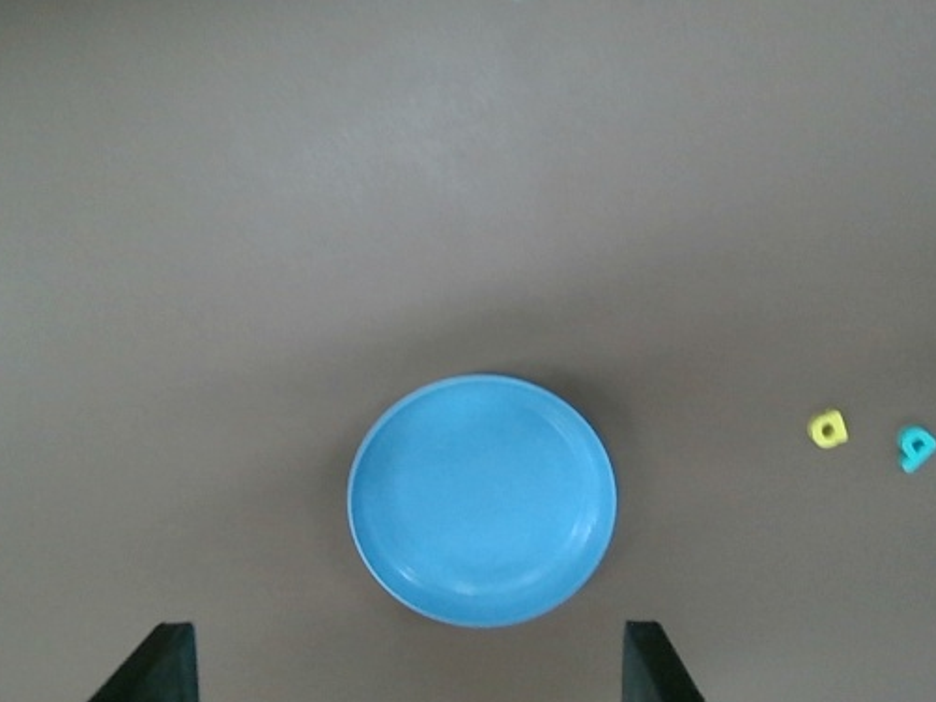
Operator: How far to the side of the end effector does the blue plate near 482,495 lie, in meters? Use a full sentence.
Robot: The TCP must translate sideways to align with the blue plate near 482,495, by 0.029 meters right.
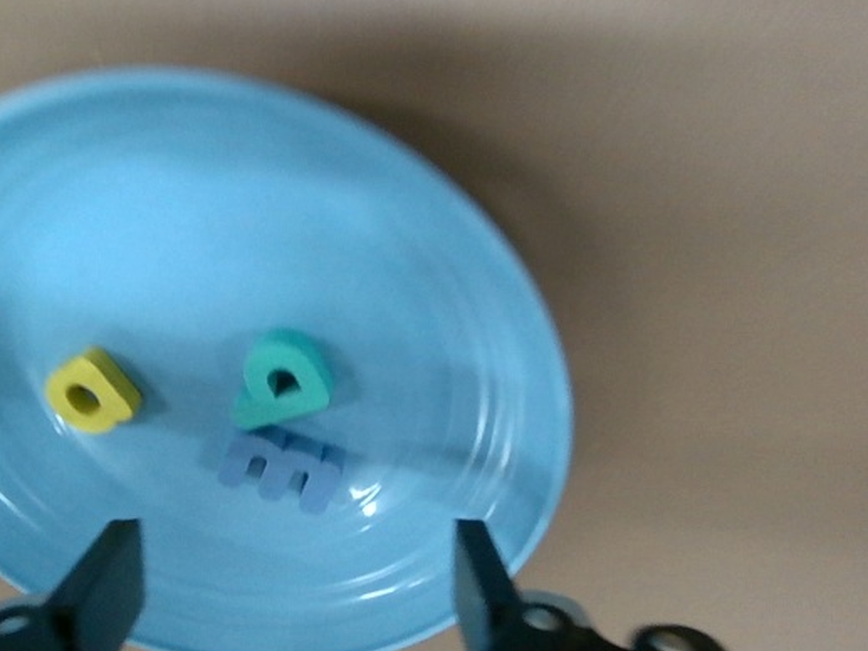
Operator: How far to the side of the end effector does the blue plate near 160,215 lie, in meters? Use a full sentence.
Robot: The TCP must translate sideways to align with the blue plate near 160,215, by 0.036 meters left.
